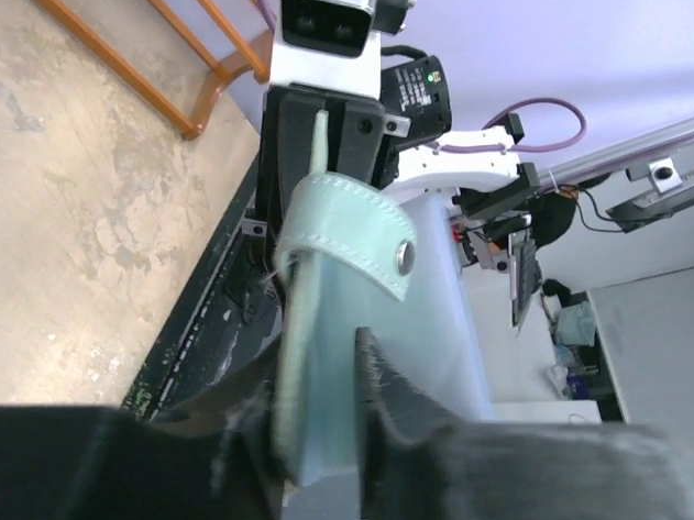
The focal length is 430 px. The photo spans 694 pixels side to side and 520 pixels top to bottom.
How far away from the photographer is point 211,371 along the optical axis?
0.56 meters

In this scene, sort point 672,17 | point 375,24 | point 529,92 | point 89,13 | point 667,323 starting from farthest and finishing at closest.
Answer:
point 667,323, point 529,92, point 672,17, point 89,13, point 375,24

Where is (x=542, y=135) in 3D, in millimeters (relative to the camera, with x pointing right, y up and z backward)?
(372, 236, -805)

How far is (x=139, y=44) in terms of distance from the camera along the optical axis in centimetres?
62.3

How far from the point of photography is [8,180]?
42.3 cm

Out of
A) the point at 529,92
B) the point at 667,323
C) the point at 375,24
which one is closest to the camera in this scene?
the point at 375,24

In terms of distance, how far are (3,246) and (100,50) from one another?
0.949 ft

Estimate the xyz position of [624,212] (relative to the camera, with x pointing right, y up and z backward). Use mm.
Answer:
(516, 88, -783)

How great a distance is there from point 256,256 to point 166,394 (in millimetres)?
262

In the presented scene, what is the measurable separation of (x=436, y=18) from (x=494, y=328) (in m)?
2.88

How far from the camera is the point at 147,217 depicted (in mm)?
555

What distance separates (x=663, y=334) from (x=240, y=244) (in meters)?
3.16

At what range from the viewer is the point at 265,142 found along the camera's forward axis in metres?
0.23

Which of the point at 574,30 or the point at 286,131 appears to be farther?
the point at 574,30

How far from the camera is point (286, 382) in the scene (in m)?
0.10

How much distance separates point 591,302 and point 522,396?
978 mm

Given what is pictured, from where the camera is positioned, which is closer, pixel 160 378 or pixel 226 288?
pixel 160 378

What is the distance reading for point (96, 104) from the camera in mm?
533

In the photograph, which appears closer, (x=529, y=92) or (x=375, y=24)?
(x=375, y=24)

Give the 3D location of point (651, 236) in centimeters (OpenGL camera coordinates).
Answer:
(205.4, 15.5, -283.0)

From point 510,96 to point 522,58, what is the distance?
2.73 inches

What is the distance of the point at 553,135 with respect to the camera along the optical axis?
0.80 meters

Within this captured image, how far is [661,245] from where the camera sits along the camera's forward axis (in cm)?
287.1
